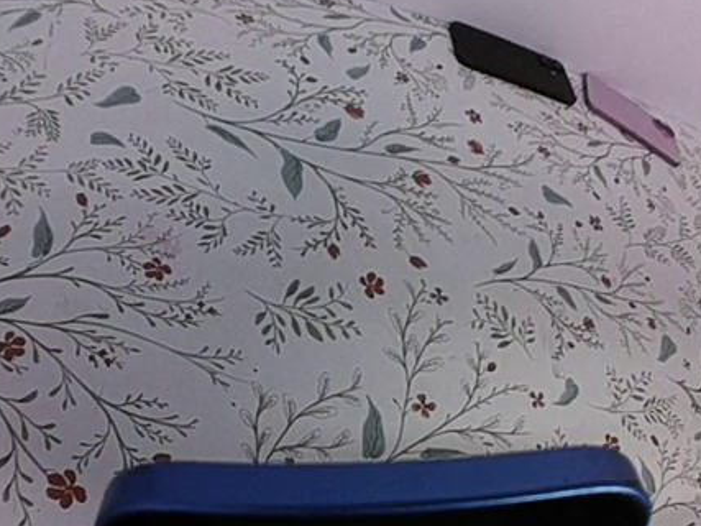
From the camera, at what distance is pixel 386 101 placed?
0.435 metres

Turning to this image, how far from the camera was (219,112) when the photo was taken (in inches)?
14.50

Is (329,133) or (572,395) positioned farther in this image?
(329,133)

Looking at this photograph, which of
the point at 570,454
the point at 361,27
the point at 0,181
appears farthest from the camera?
the point at 361,27

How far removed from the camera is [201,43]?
1.309 ft

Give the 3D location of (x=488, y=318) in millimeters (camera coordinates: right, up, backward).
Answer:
(90, -36, -358)

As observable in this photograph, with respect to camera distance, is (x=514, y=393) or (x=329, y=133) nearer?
(x=514, y=393)

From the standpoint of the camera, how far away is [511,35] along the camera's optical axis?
558 millimetres

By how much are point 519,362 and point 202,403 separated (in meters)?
0.201

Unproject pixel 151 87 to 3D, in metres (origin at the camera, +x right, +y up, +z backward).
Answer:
(-0.138, 0.120, -0.360)

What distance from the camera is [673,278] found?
1.510 ft

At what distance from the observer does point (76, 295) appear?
10.64 inches

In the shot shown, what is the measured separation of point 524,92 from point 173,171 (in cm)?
35.9

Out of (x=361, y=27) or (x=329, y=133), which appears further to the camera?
(x=361, y=27)

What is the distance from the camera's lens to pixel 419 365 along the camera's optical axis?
32.2 cm

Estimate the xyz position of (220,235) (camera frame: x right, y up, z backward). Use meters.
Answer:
(-0.075, 0.016, -0.320)

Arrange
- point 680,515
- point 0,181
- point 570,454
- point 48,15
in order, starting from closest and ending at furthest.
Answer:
1. point 570,454
2. point 0,181
3. point 680,515
4. point 48,15

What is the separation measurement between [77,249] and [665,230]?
50.8cm

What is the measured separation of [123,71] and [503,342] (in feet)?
1.046

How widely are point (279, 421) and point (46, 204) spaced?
179 millimetres

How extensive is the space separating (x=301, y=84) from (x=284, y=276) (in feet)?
0.554

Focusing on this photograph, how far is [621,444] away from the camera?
34.2 cm

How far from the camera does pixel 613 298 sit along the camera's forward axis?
0.414 m
